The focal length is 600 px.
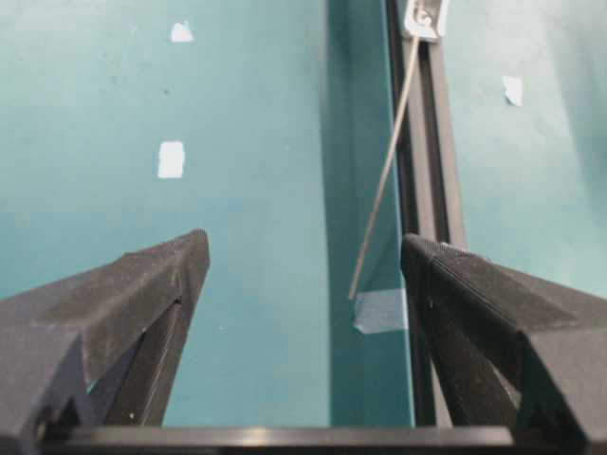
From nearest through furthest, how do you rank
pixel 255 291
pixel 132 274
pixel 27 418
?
pixel 27 418 → pixel 132 274 → pixel 255 291

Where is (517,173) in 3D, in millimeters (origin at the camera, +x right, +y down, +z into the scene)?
(113, -25, 305)

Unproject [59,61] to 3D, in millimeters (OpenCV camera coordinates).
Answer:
(-107, -74, 274)

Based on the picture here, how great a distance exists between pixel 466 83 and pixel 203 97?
142 mm

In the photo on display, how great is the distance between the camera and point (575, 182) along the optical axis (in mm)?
311

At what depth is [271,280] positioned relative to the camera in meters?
0.253

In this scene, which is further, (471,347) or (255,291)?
(255,291)

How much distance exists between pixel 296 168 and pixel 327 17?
0.315ft

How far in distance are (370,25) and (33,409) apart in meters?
0.285

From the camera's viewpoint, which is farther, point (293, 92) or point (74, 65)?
point (293, 92)

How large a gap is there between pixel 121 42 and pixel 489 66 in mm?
196

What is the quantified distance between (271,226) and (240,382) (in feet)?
0.225

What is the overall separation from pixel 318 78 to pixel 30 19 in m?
0.139

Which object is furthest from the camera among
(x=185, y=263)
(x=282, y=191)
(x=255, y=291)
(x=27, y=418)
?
(x=282, y=191)

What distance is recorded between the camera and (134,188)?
257 millimetres

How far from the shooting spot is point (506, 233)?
288mm

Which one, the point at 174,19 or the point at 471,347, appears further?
the point at 174,19

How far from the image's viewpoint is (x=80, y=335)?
9.0cm

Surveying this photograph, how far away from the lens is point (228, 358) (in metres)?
0.235

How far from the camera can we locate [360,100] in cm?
30.3

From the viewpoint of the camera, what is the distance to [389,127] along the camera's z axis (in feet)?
0.984

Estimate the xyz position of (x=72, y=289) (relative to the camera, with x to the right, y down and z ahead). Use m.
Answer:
(-0.040, 0.012, 0.110)

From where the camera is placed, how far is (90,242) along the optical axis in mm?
243
